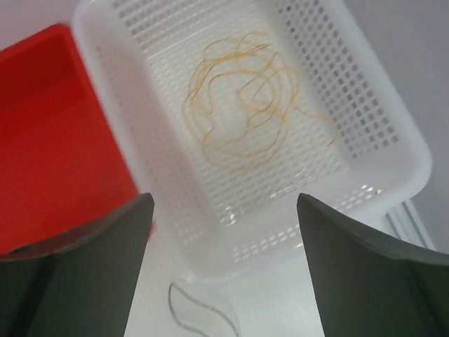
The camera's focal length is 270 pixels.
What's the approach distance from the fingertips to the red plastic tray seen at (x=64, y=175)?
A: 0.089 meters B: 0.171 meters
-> B
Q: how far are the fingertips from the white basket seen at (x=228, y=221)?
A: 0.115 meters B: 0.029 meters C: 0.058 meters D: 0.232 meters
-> D
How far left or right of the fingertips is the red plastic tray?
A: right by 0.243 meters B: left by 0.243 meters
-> B
